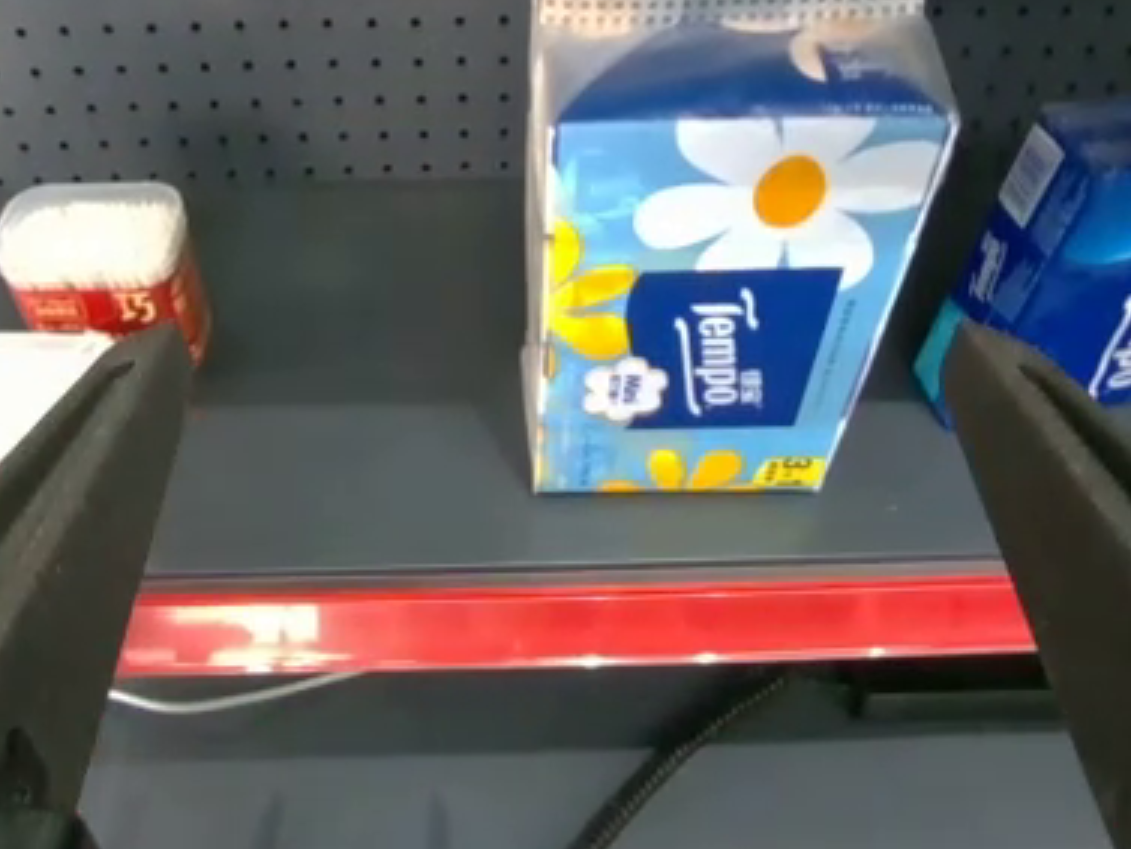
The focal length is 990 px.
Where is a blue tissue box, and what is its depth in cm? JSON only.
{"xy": [739, 148], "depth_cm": 32.5}
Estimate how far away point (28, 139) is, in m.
0.599
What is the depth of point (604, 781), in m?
0.739
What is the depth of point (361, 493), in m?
0.463
